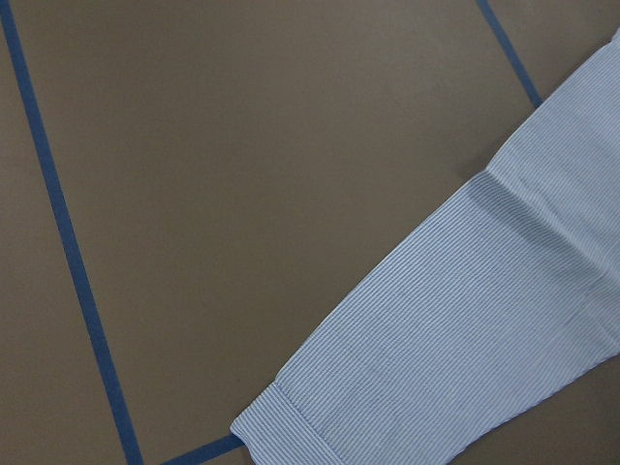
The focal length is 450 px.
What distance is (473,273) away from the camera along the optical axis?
353mm

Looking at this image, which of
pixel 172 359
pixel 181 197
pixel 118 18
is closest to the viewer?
pixel 172 359

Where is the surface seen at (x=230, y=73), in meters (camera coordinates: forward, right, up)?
(0.373, -0.067, 0.134)

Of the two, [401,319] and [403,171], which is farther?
[403,171]

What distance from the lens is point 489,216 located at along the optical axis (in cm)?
36.6

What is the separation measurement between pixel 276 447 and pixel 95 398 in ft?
0.421

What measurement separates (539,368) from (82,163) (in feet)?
1.247

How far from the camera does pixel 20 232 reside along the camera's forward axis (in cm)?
32.8

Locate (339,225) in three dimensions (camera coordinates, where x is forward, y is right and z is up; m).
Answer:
(0.352, 0.023, 0.008)

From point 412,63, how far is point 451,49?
0.132ft

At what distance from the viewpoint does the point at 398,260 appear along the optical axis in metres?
0.348

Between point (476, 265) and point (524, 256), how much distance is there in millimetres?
42

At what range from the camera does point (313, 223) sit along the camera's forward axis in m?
0.350

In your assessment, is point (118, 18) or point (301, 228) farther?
point (118, 18)

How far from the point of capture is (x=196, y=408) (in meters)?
0.313

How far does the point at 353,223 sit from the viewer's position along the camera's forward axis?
354 mm

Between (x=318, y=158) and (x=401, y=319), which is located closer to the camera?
(x=401, y=319)

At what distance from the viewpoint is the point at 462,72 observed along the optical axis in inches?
15.52

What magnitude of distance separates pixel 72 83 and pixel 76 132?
42mm

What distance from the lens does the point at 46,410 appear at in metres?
0.303

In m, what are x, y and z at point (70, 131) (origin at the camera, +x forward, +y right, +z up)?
(0.349, -0.186, 0.081)

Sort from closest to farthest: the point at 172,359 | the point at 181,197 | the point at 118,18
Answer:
the point at 172,359, the point at 181,197, the point at 118,18

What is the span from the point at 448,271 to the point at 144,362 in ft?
0.769
